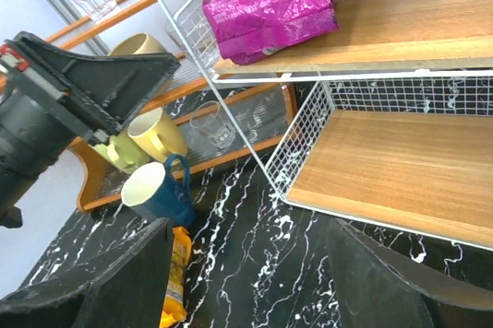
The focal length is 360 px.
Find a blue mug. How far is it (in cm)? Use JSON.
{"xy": [150, 192], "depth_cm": 54.1}
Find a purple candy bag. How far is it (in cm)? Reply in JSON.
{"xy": [271, 4], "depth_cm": 28.6}
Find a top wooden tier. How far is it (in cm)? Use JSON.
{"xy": [415, 10], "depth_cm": 29.3}
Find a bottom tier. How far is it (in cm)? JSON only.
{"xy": [444, 176], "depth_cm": 45.6}
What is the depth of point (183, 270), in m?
0.544
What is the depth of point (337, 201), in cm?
50.6
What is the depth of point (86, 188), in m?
0.782
